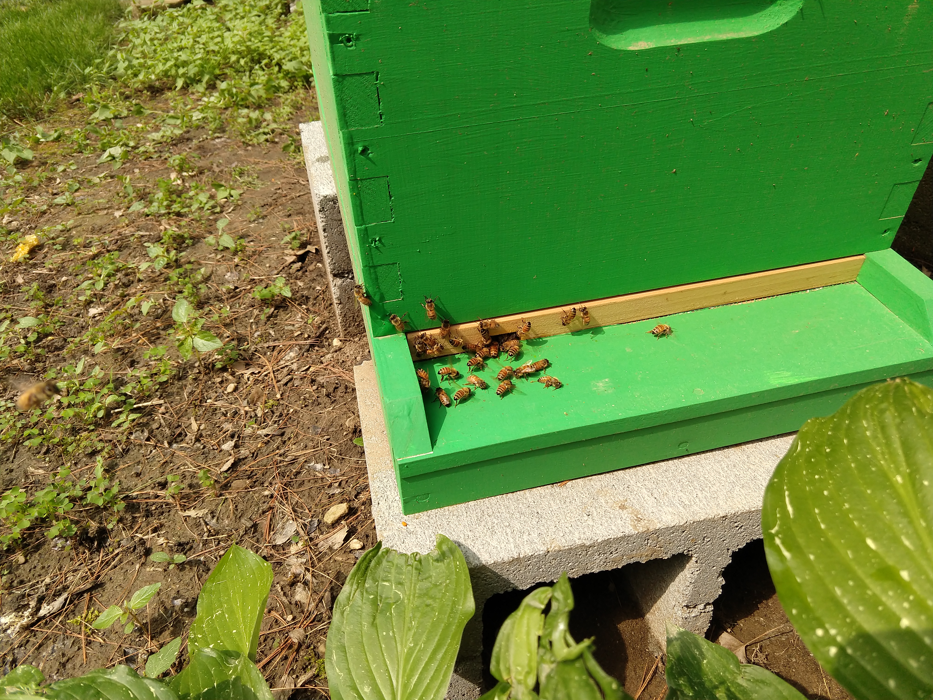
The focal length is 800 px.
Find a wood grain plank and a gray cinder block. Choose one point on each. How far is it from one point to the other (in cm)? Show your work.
Wood grain plank: at (664, 300), depth ≈ 58.0 cm
Gray cinder block: at (330, 229), depth ≈ 77.1 cm
Difference in the image plane ≈ 28.5 cm
Depth difference = 77.1 - 58.0 = 19.1 cm
Straight-line distance = √(difference in the image plane² + depth difference²) = √(28.5² + 19.1²) = 34.3 cm
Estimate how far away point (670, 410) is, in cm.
51.6
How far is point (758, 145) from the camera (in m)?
0.52
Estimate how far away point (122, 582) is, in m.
0.64
